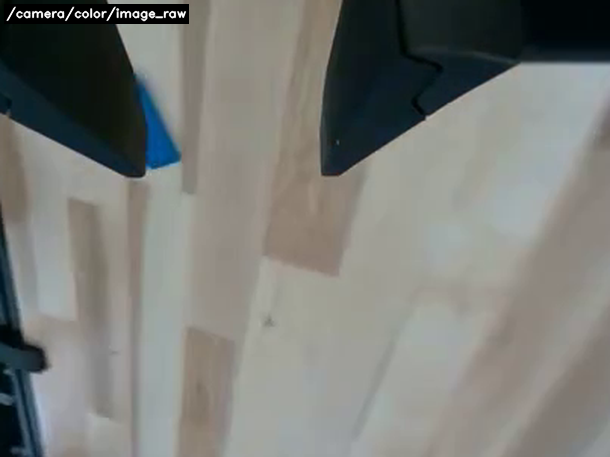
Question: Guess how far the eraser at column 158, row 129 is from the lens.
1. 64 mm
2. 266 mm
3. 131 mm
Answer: 2

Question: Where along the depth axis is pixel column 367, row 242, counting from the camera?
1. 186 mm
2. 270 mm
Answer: 2

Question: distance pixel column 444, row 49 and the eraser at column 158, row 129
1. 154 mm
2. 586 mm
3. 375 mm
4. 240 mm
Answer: 4

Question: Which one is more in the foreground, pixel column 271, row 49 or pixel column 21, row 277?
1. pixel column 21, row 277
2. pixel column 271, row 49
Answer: 2

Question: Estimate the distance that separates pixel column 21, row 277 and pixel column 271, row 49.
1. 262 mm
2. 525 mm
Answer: 1

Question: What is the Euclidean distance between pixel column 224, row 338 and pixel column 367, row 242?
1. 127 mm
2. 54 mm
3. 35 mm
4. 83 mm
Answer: 1

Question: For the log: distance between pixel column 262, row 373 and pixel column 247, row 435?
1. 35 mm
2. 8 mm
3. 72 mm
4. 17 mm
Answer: 3

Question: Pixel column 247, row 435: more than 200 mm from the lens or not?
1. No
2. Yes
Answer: 2

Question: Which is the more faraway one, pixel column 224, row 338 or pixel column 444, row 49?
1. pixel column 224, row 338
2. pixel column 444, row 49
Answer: 1

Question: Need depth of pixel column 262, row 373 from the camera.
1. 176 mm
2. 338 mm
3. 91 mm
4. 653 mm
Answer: 2

